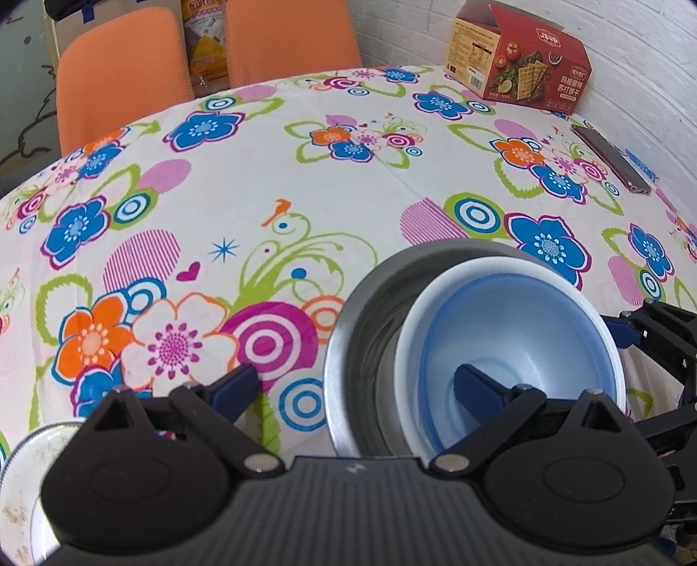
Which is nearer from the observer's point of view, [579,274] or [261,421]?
[261,421]

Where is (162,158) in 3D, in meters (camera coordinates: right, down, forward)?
(-0.186, -0.124, 0.248)

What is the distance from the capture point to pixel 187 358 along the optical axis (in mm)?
151

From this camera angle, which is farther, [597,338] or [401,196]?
[401,196]

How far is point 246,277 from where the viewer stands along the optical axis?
183 millimetres

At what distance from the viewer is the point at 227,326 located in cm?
16.4

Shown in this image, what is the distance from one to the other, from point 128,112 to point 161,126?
1.475 feet

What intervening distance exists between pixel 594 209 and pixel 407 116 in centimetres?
22.8

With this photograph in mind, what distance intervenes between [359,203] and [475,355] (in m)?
0.134

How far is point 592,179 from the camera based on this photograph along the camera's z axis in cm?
30.7

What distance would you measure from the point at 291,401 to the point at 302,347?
0.095 ft

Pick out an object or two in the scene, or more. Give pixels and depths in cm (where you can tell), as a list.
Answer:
- blue bowl [523, 340]: 14.9 cm
- red cracker box [519, 61]: 33.5 cm
- white bowl [418, 322]: 11.6 cm
- steel bowl [362, 314]: 12.4 cm
- white plate [18, 488]
- table [349, 183]: 23.9 cm

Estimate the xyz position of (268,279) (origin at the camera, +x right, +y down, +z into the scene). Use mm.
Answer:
(-53, -6, 184)

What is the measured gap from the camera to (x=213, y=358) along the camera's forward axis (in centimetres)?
15.3

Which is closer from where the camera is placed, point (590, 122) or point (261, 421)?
point (261, 421)

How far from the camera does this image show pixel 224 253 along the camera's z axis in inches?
7.52

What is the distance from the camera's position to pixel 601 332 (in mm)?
123

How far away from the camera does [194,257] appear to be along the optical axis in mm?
187
